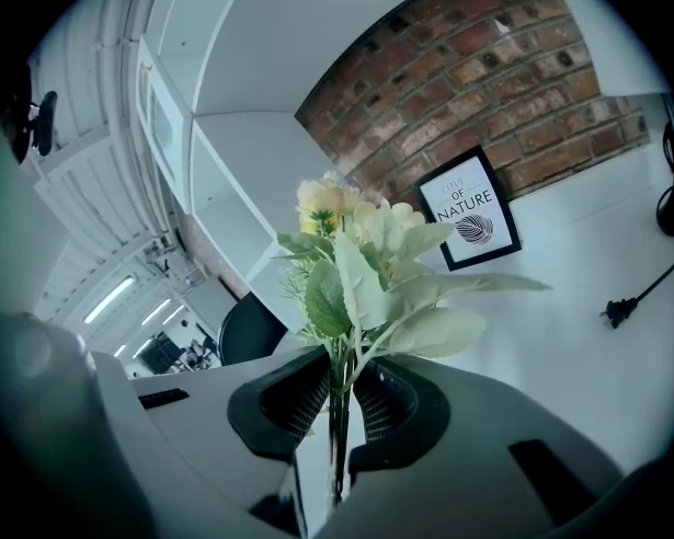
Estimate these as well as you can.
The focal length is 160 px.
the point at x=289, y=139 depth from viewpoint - 10.6 inches.
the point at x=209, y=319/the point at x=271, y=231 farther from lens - The point at x=209, y=319.
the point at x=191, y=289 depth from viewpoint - 69.6 inches.
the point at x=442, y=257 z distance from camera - 12.7 inches.
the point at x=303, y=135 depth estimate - 11.8 inches.
